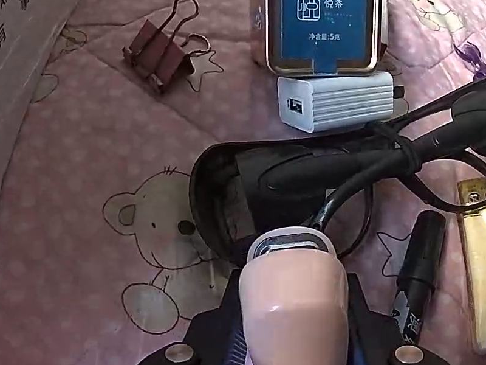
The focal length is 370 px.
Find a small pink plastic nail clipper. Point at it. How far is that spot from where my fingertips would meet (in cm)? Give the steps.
Where the fingertips would meet: pixel (292, 283), depth ≈ 13.1 cm
Small pink plastic nail clipper: pixel (297, 321), depth ≈ 7.3 cm
Ahead = object depth − fingertip depth = 7.3 − 13.1 = -5.8 cm
Right of the fingertips ≈ 0.1 cm
Down from the fingertips ≈ -0.7 cm
Total distance = √(ahead² + right² + down²) = √((-5.8)² + 0.1² + (-0.7)²) = 5.8 cm
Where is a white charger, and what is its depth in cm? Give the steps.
Pixel: (336, 102)
Edges: (278, 106), (393, 99)
Apparent size = √((393 − 278)² + (106 − 99)²) = 115 px
Real size ≈ 5.0 cm
Distance from the camera = focal length × real size / apparent size = 370 × 5.0 / 115 = 16.1 cm
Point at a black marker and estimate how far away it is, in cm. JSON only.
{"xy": [414, 308], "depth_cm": 12.7}
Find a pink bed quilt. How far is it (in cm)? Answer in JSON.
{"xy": [148, 230], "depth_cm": 12.5}
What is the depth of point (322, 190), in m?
0.123
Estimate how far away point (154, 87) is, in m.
0.154
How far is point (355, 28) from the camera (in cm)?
13.7
